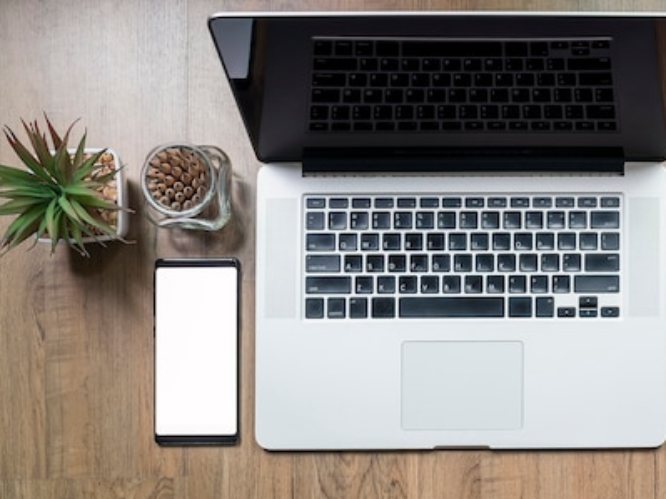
Operator: Length of the straight line joining the laptop @ (464,222) and the smartphone @ (196,351) (meters)?
Robot: 0.254
Operator: Does the smartphone surpass 0.1 metres in width?
Robot: no
Operator: Whats the length of the smartphone
In meters, please.
Robot: 0.157
Operator: Looking at this picture, how long is the laptop keyboard @ (461,257) (meters)?
Robot: 0.265
